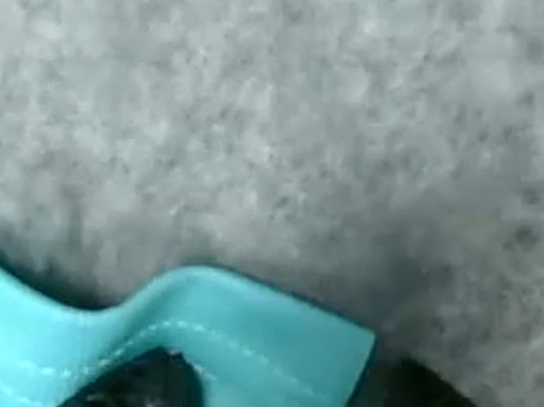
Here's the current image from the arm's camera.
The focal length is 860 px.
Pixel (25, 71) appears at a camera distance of 0.098 m.
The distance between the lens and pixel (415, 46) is 0.096 m.
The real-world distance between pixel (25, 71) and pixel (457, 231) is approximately 0.055 m.
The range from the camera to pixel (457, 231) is 0.107 m.
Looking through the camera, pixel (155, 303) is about 0.112 m away.
